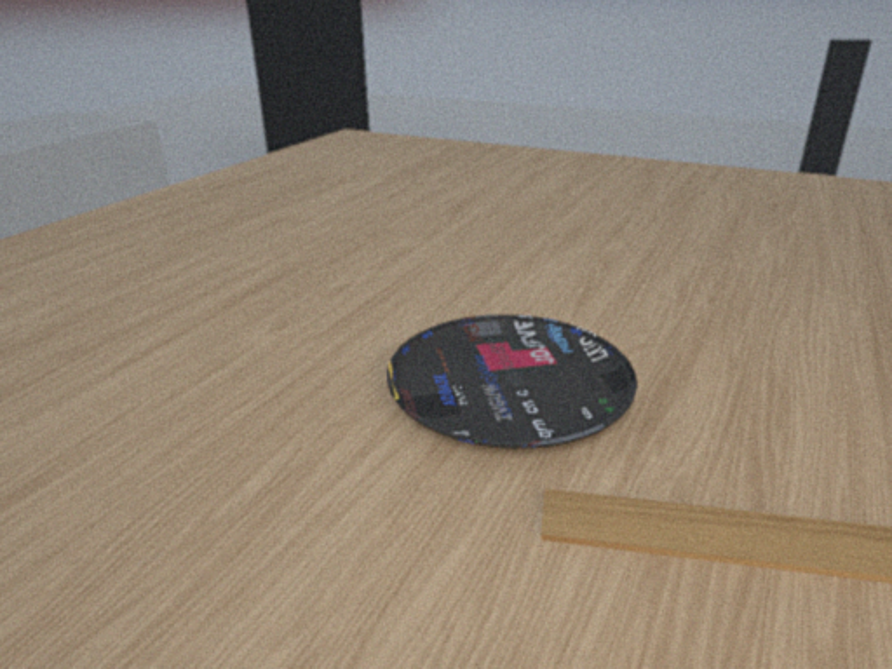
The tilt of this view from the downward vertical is 62°.
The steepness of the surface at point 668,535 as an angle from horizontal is 0°.
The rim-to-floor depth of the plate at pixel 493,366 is 0.8cm.
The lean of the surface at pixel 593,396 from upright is 90°.
